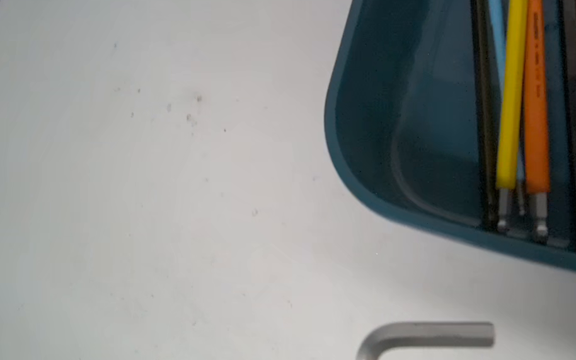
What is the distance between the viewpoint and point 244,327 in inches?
10.45

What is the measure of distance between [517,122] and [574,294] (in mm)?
84

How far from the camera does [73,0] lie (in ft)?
1.437

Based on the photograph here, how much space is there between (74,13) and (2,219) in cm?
18.2

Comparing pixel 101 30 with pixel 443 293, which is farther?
pixel 101 30

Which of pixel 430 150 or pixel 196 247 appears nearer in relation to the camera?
pixel 430 150

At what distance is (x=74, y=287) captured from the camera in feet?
1.132

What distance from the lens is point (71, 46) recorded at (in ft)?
1.383

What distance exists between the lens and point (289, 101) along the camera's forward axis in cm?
29.3

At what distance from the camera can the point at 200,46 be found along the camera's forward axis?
13.62 inches

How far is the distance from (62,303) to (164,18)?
0.223 metres

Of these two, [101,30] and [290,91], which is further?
[101,30]

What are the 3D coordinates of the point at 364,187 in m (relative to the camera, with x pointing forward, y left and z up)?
(0.180, -0.034, -0.003)

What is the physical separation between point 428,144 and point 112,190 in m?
0.244

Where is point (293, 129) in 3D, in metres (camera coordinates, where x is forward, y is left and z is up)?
(0.286, -0.006, 0.030)

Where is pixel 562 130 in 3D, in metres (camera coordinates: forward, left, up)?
(0.203, -0.142, 0.024)

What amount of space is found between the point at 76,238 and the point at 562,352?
0.343 meters

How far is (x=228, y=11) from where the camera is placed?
0.341 meters

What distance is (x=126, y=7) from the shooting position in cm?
40.0

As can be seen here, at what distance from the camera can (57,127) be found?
40.2 centimetres

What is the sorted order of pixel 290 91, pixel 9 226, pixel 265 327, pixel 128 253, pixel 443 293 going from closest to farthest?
pixel 443 293
pixel 265 327
pixel 290 91
pixel 128 253
pixel 9 226

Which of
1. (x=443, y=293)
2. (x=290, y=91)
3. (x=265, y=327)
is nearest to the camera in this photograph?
(x=443, y=293)

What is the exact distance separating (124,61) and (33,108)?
10.6cm
